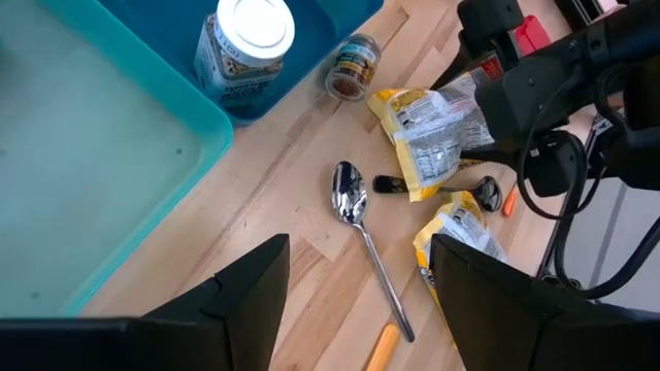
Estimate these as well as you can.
the small spice jar located at (352, 72) max extent:
0.062 m
the small spice jar located at (352, 72) - width:
0.036 m
the small spice jar located at (352, 72) to the teal bin located at (116, 133) dist:
0.198 m
deeper of the teal bin located at (116, 133) and the small spice jar located at (352, 72):
the small spice jar
